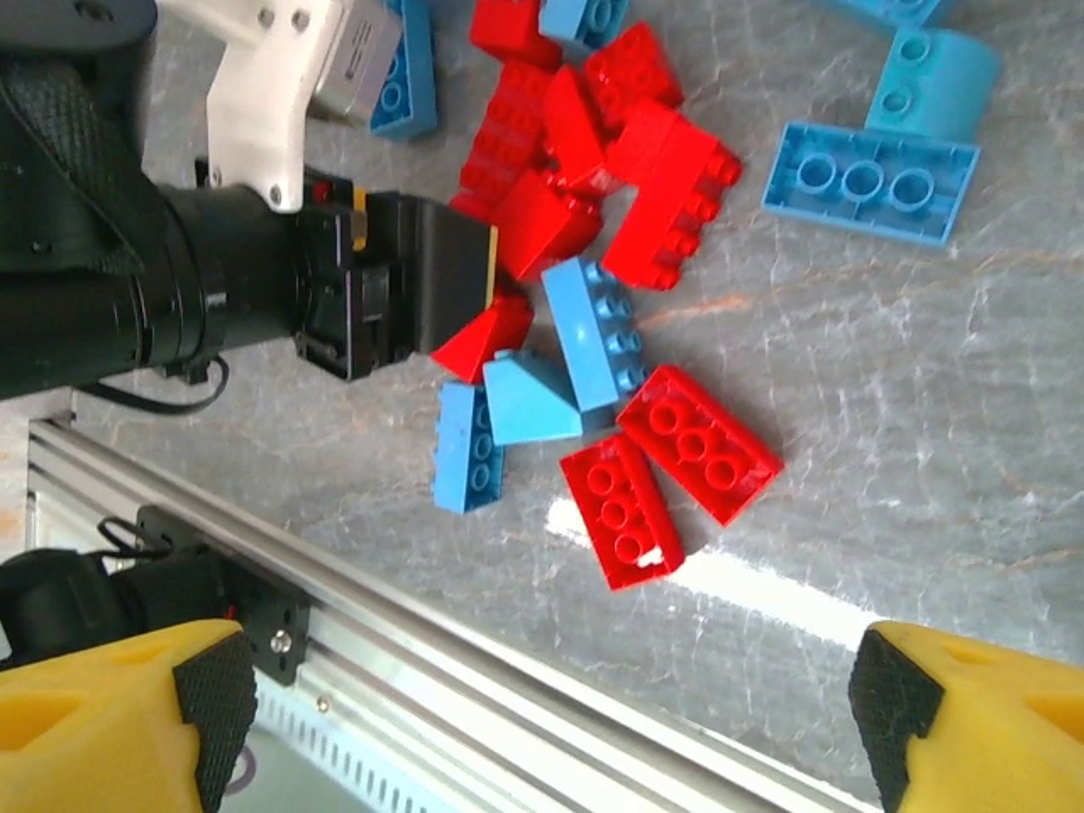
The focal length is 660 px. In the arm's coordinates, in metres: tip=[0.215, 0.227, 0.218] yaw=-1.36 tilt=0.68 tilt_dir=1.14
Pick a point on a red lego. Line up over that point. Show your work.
Red lego: pixel (615, 490)
Spot straight below the gripper: (827, 459)
Offset right in the image: about -0.084 m
Offset up in the image: about -0.018 m
Image right, in the arm's axes = (cos(yaw), sin(yaw)) = (cos(-1.36), sin(-1.36)) = (0.209, -0.978)
Image up, in the arm's axes = (-sin(yaw), cos(yaw)) = (0.978, 0.209)
Move = offset right * image right + offset up * image up = -0.084 * (0.209, -0.978) + (-0.018) * (0.978, 0.209) = (-0.035, 0.078) m
Goal = tip + move = (0.215, 0.227) + (-0.035, 0.078) = (0.180, 0.305) m
Distance to move = sqrt((-0.035)^2 + 0.078^2) = 0.085 m
Lined up before moving (within 0.02 m)? 0.085 >= 0.02, so no
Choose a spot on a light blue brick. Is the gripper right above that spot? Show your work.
Light blue brick: pixel (468, 478)
Spot straight below the gripper: (827, 459)
Offset right in the image: about -0.162 m
Offset up in the image: about -0.018 m
Image right, in the arm's axes = (cos(yaw), sin(yaw)) = (cos(-1.36), sin(-1.36)) = (0.209, -0.978)
Image up, in the arm's axes = (-sin(yaw), cos(yaw)) = (0.978, 0.209)
Move = offset right * image right + offset up * image up = -0.162 * (0.209, -0.978) + (-0.018) * (0.978, 0.209) = (-0.051, 0.155) m
Goal = tip + move = (0.215, 0.227) + (-0.051, 0.155) = (0.164, 0.382) m
Distance to move = sqrt((-0.051)^2 + 0.155^2) = 0.163 m
Lined up (within 0.02 m)? 0.163 >= 0.02, so no
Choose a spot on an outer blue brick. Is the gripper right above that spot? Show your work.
Outer blue brick: pixel (883, 185)
Spot straight below the gripper: (827, 459)
Offset right in the image: about 0.020 m
Offset up in the image: about 0.101 m
Image right, in the arm's axes = (cos(yaw), sin(yaw)) = (cos(-1.36), sin(-1.36)) = (0.209, -0.978)
Image up, in the arm's axes = (-sin(yaw), cos(yaw)) = (0.978, 0.209)
Move = offset right * image right + offset up * image up = 0.020 * (0.209, -0.978) + 0.101 * (0.978, 0.209) = (0.103, 0.002) m
Goal = tip + move = (0.215, 0.227) + (0.103, 0.002) = (0.318, 0.229) m
Distance to move = sqrt(0.103^2 + 0.002^2) = 0.103 m
Lined up (within 0.02 m)? 0.103 >= 0.02, so no
